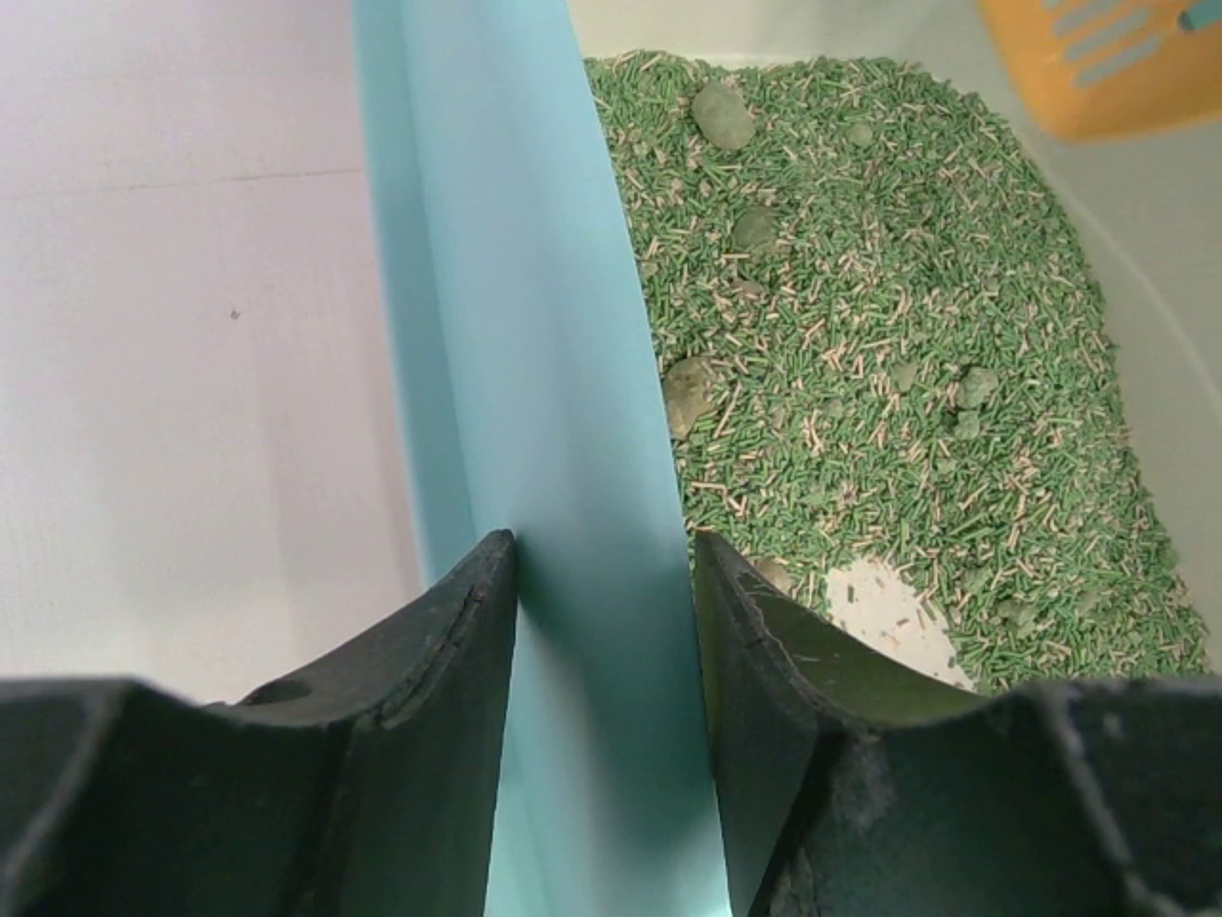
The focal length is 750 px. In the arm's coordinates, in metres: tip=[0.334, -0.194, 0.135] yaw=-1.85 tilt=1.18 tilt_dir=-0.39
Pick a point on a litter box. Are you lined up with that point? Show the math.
Litter box: at (506, 325)
Going straight down, the gripper lands at: (605, 552)
Offset right in the picture ≈ -0.023 m
Offset up in the picture ≈ 0.041 m
Picture right, in the arm's axes = (cos(yaw), sin(yaw)) = (cos(-1.85), sin(-1.85)) = (-0.276, -0.961)
Picture up, in the arm's axes = (-sin(yaw), cos(yaw)) = (0.961, -0.276)
Move = offset right * picture right + offset up * picture up = -0.023 * (-0.276, -0.961) + 0.041 * (0.961, -0.276) = (0.046, 0.011) m
Goal = tip + move = (0.334, -0.194) + (0.046, 0.011) = (0.380, -0.183) m
Length of the move = sqrt(0.046^2 + 0.011^2) = 0.047 m
Lined up (within 0.02 m)? 0.047 >= 0.02, so no
